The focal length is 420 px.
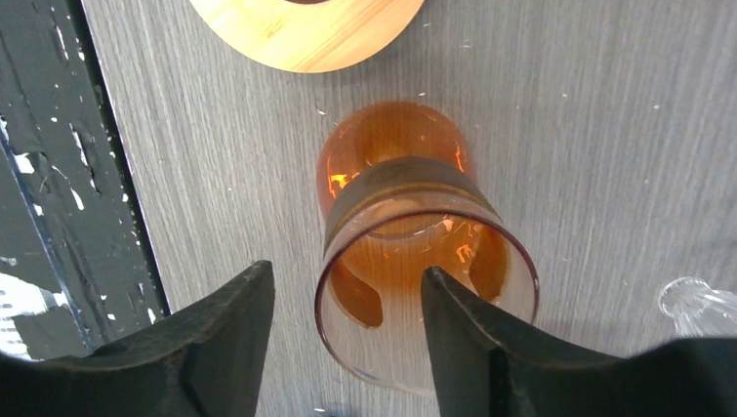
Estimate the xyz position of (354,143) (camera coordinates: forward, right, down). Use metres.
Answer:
(0.242, -0.008, -0.037)

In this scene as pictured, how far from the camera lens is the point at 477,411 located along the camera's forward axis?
8.1cm

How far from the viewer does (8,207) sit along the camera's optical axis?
25.0 centimetres

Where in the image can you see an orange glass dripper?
[395,205]

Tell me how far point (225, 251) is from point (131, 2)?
0.148m

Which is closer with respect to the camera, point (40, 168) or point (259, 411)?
point (40, 168)

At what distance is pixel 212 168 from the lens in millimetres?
248

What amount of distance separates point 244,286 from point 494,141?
0.591ft

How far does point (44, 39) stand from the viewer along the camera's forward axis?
0.216m

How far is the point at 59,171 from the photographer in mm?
244

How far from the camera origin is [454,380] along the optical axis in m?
0.099

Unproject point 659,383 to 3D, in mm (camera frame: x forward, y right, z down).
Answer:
(39, 27, 16)

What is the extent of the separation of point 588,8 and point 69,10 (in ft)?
0.866

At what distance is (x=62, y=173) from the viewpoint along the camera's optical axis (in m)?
0.245

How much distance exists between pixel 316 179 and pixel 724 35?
0.230 m

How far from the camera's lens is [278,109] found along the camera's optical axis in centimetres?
23.5

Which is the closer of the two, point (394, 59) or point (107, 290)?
point (394, 59)

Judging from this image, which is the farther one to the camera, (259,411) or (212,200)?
(259,411)
